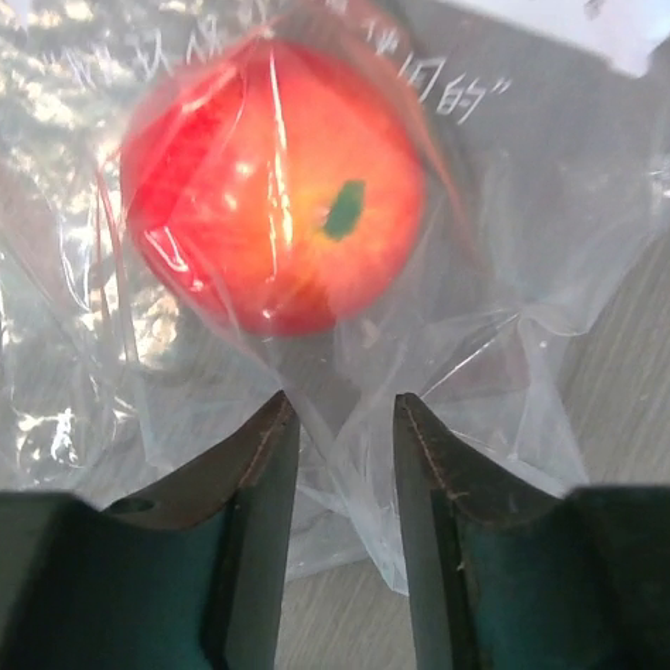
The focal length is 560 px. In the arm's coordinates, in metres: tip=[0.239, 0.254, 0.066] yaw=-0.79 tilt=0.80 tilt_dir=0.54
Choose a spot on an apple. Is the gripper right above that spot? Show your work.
Apple: at (273, 178)
Going straight down, the gripper lands at: (315, 375)
Offset right in the image ≈ -0.017 m
Offset up in the image ≈ 0.060 m
Image right, in the arm's axes = (cos(yaw), sin(yaw)) = (cos(-0.79), sin(-0.79)) = (0.704, -0.710)
Image up, in the arm's axes = (-sin(yaw), cos(yaw)) = (0.710, 0.704)
Move = offset right × image right + offset up × image up = -0.017 × (0.704, -0.710) + 0.060 × (0.710, 0.704) = (0.031, 0.054) m
New position = tip + move = (0.239, 0.254) + (0.031, 0.054) = (0.270, 0.308) m
Distance to move = √(0.031² + 0.054²) = 0.062 m
Lined up (within 0.02 m)? 0.062 ≥ 0.02, so no
